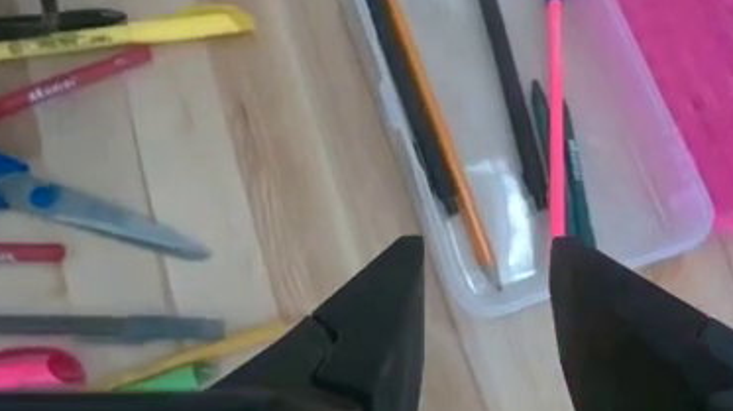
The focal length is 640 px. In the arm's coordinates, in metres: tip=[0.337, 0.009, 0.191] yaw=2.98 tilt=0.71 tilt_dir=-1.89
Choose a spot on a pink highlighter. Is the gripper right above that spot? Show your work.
Pink highlighter: pixel (26, 366)
Going straight down, the gripper lands at: (390, 335)
Gap right in the picture ≈ -0.157 m
Gap up in the picture ≈ -0.014 m
Picture right, in the arm's axes = (cos(yaw), sin(yaw)) = (cos(2.98), sin(2.98)) = (-0.987, 0.161)
Picture up, in the arm's axes = (-sin(yaw), cos(yaw)) = (-0.161, -0.987)
Move = gap right * picture right + gap up * picture up = -0.157 * (-0.987, 0.161) + (-0.014) * (-0.161, -0.987) = (0.157, -0.011) m
Target = tip + move = (0.337, 0.009) + (0.157, -0.011) = (0.494, -0.002) m
Length of the move = sqrt(0.157^2 + (-0.011)^2) = 0.157 m
Lined up (within 0.02 m)? 0.157 >= 0.02, so no
